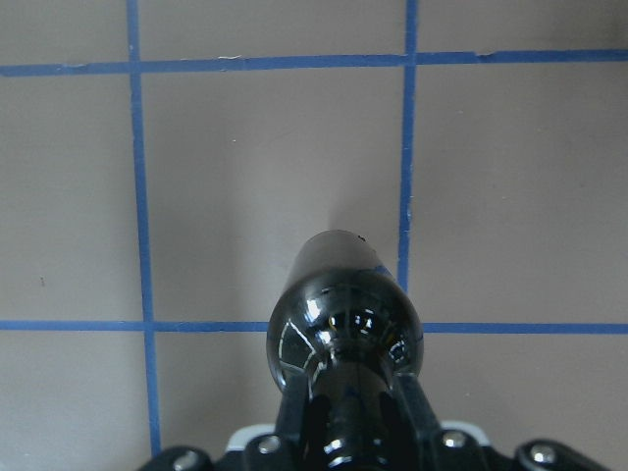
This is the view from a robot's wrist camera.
Question: Range to the spot at x=344, y=314? No need to be exact.
Answer: roughly 189 mm

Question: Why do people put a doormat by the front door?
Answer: To wipe dirt off shoes

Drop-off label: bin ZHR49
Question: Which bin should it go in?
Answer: It should go in bin ZHR49.

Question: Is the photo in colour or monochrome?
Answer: Colour

Question: Judging from the image, how far is point x=74, y=419 from the spot at x=344, y=314? No need to be exact.
Answer: roughly 431 mm

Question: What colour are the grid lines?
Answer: The grid lines are blue.

Question: From the camera, how far is point x=183, y=392? No need to be exact.
Answer: roughly 470 mm

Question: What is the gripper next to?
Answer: A dark, glossy, rounded object

Question: I want to know how far point x=265, y=286 is from the camera. No need to be exact.
Answer: roughly 448 mm

